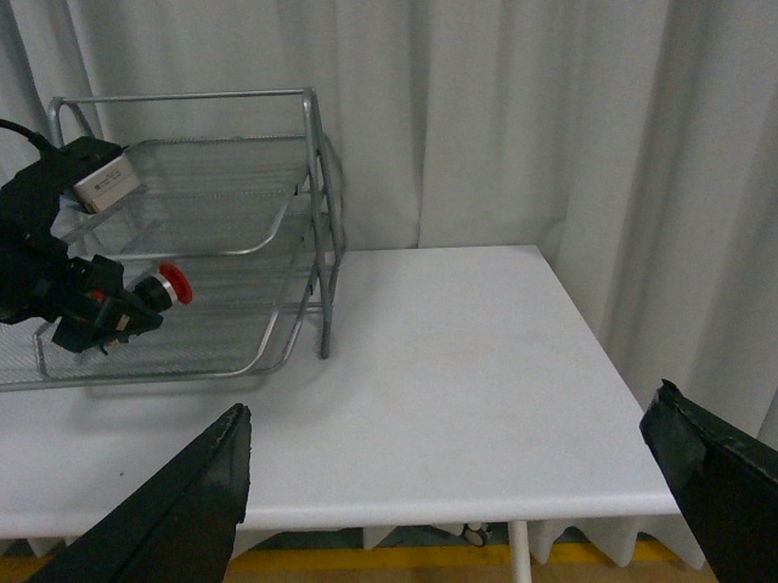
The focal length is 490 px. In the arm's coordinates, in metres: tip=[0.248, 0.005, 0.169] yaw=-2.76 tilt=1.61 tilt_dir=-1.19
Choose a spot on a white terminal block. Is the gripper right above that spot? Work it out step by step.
White terminal block: at (114, 181)
Spot straight below the gripper: below the image
Offset right in the image ≈ -0.197 m
Offset up in the image ≈ 0.248 m
Image right, in the arm's axes = (cos(yaw), sin(yaw)) = (cos(-2.76), sin(-2.76)) = (-0.928, -0.372)
Image up, in the arm's axes = (-sin(yaw), cos(yaw)) = (0.372, -0.928)
Move = offset right × image right + offset up × image up = -0.197 × (-0.928, -0.372) + 0.248 × (0.372, -0.928) = (0.275, -0.157) m
Goal = tip + move = (0.248, 0.005) + (0.275, -0.157) = (0.523, -0.152) m
Length of the move = √(0.275² + (-0.157)²) = 0.317 m
Lined up (within 0.02 m)? 0.317 ≥ 0.02, so no
